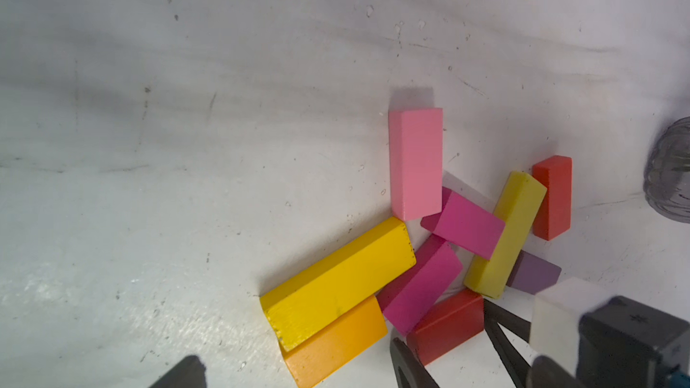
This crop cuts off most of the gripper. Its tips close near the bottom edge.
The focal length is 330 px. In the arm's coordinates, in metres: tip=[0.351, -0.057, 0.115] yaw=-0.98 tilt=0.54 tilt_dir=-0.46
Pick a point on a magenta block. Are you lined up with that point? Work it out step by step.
Magenta block: at (408, 296)
Where the gripper would land: (290, 254)
Gap right in the image ~ 0.070 m
Gap up in the image ~ -0.035 m
Image right, in the arm's axes = (cos(yaw), sin(yaw)) = (cos(-0.98), sin(-0.98)) = (0.557, -0.830)
Image up, in the arm's axes = (-sin(yaw), cos(yaw)) = (0.830, 0.557)
Move = gap right * image right + gap up * image up = 0.070 * (0.557, -0.830) + (-0.035) * (0.830, 0.557) = (0.010, -0.078) m
Target = tip + move = (0.351, -0.057) + (0.010, -0.078) = (0.361, -0.135) m
Distance to move = sqrt(0.010**2 + (-0.078)**2) = 0.079 m
Lined up (within 0.02 m)? 0.079 >= 0.02, so no
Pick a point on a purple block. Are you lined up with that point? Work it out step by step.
Purple block: at (534, 275)
Where the gripper would land: (290, 254)
Gap right in the image ~ 0.190 m
Gap up in the image ~ -0.049 m
Image right, in the arm's axes = (cos(yaw), sin(yaw)) = (cos(-0.98), sin(-0.98)) = (0.557, -0.830)
Image up, in the arm's axes = (-sin(yaw), cos(yaw)) = (0.830, 0.557)
Move = gap right * image right + gap up * image up = 0.190 * (0.557, -0.830) + (-0.049) * (0.830, 0.557) = (0.065, -0.185) m
Target = tip + move = (0.351, -0.057) + (0.065, -0.185) = (0.416, -0.242) m
Distance to move = sqrt(0.065**2 + (-0.185)**2) = 0.196 m
Lined up (within 0.02 m)? 0.196 >= 0.02, so no
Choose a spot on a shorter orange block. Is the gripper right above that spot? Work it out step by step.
Shorter orange block: at (360, 328)
Where the gripper would land: (290, 254)
Gap right in the image ~ 0.036 m
Gap up in the image ~ -0.046 m
Image right, in the arm's axes = (cos(yaw), sin(yaw)) = (cos(-0.98), sin(-0.98)) = (0.557, -0.830)
Image up, in the arm's axes = (-sin(yaw), cos(yaw)) = (0.830, 0.557)
Move = gap right * image right + gap up * image up = 0.036 * (0.557, -0.830) + (-0.046) * (0.830, 0.557) = (-0.018, -0.056) m
Target = tip + move = (0.351, -0.057) + (-0.018, -0.056) = (0.333, -0.113) m
Distance to move = sqrt((-0.018)**2 + (-0.056)**2) = 0.059 m
Lined up (within 0.02 m)? 0.059 >= 0.02, so no
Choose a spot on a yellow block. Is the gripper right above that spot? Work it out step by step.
Yellow block: at (524, 191)
Where the gripper would land: (290, 254)
Gap right in the image ~ 0.166 m
Gap up in the image ~ 0.019 m
Image right, in the arm's axes = (cos(yaw), sin(yaw)) = (cos(-0.98), sin(-0.98)) = (0.557, -0.830)
Image up, in the arm's axes = (-sin(yaw), cos(yaw)) = (0.830, 0.557)
Move = gap right * image right + gap up * image up = 0.166 * (0.557, -0.830) + 0.019 * (0.830, 0.557) = (0.108, -0.127) m
Target = tip + move = (0.351, -0.057) + (0.108, -0.127) = (0.459, -0.184) m
Distance to move = sqrt(0.108**2 + (-0.127)**2) = 0.167 m
Lined up (within 0.02 m)? 0.167 >= 0.02, so no
